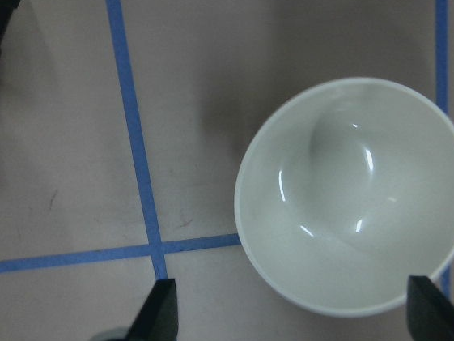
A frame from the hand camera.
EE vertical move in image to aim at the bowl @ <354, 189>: up
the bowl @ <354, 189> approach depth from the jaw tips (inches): 5.7
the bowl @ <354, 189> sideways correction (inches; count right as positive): +2.4
